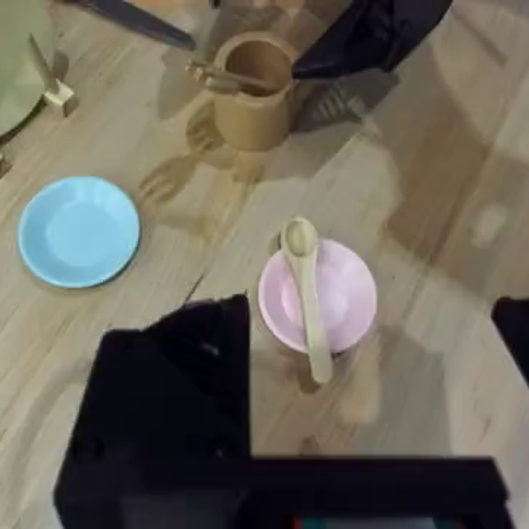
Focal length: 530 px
### How far should the jaws open to grab the light blue plate located at [81, 232]?
A) 0.158 metres
B) 0.080 metres
B

### How far does the spoon located at [304, 294] lie from the point of view of this shot?
A) 0.352 metres
B) 0.170 metres
C) 0.118 metres
D) 0.244 metres
A

### Measure the straight-line distance from the spoon located at [304, 294] to the pink plate located at [338, 294].
A) 0.042 metres
B) 0.070 metres
C) 0.025 metres
D) 0.118 metres
C

